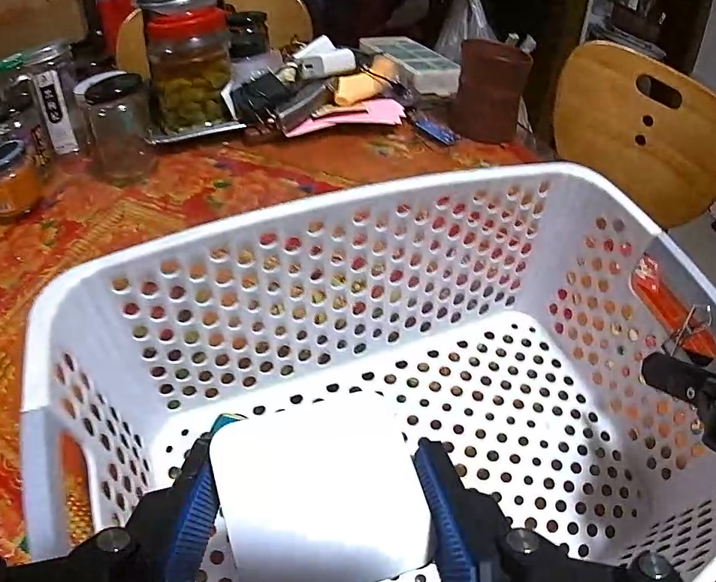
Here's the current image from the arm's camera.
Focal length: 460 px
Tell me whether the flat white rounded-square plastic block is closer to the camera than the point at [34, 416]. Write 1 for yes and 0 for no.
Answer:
1
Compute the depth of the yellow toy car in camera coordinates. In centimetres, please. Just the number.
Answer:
Not in view
